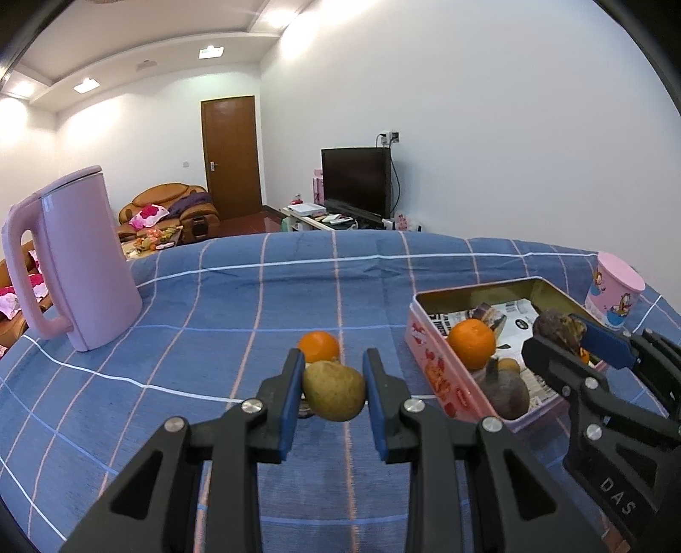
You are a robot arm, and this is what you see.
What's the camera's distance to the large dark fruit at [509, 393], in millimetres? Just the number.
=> 126
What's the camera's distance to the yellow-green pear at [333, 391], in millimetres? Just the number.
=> 95
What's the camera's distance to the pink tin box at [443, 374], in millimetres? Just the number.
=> 173
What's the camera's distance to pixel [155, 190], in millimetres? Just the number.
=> 2865
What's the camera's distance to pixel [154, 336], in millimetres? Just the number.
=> 249
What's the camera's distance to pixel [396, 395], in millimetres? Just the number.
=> 85
